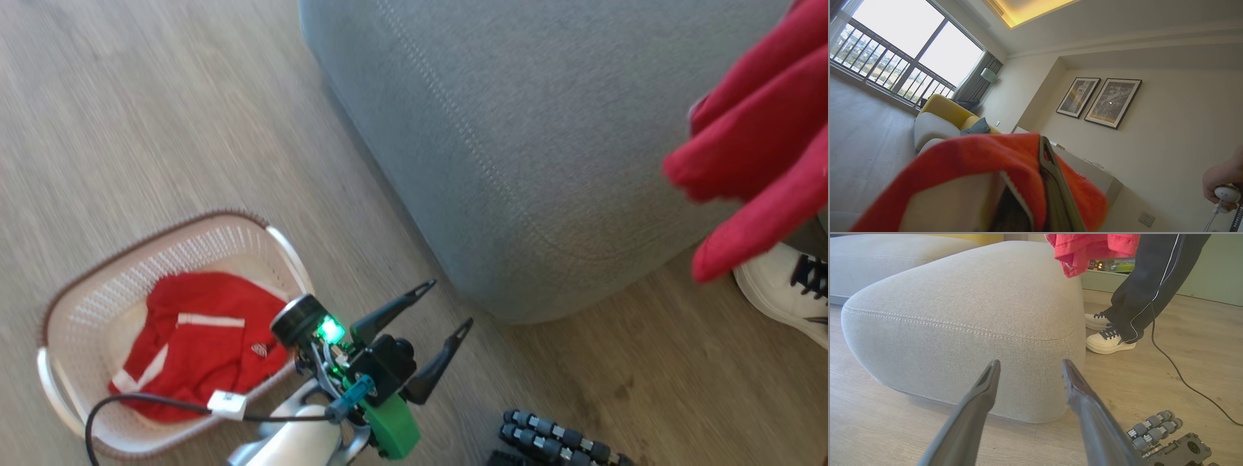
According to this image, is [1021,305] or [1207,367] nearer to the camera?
[1021,305]

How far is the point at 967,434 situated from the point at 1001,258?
542mm

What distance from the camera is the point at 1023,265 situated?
46.0cm

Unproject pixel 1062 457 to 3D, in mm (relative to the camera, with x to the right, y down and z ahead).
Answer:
(75, 309, 426)

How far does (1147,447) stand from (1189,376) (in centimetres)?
66.5

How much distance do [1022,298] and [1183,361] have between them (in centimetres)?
94.5

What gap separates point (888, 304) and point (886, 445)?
1.266 ft

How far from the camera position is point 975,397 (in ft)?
0.237

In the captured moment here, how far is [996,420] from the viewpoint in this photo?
49.1 cm

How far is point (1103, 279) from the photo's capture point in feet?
4.910

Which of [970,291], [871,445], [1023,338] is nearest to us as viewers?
[1023,338]

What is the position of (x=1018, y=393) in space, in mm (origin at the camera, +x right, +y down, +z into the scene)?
(-33, 95, 312)

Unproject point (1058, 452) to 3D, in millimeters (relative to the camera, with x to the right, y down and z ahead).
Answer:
(65, 300, 438)

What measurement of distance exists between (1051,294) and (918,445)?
528 mm

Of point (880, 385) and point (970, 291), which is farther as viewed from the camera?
point (880, 385)

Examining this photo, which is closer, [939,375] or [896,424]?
[939,375]

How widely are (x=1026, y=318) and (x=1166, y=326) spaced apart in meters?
1.226

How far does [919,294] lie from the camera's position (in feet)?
1.041

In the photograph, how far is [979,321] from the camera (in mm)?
278

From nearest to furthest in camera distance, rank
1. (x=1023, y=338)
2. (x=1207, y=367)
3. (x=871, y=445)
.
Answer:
(x=1023, y=338)
(x=871, y=445)
(x=1207, y=367)

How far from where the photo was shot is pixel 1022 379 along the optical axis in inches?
11.42

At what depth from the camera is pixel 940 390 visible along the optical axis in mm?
364

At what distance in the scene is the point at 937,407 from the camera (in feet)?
1.667
